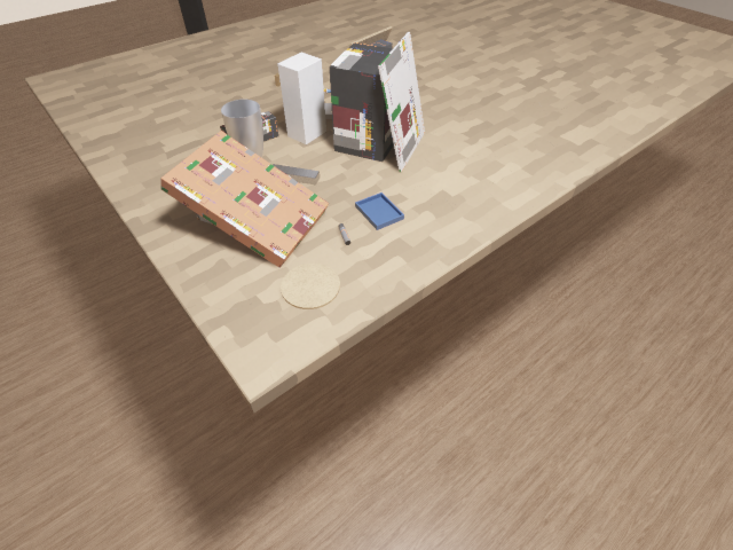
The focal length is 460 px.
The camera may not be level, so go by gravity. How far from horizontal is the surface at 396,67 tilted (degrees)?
76 degrees

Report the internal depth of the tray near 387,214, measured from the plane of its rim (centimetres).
0.8 centimeters

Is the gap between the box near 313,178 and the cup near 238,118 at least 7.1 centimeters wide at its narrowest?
no

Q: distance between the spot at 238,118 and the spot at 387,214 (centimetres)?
31.5 centimeters

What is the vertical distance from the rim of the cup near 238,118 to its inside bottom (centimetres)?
9.8 centimeters

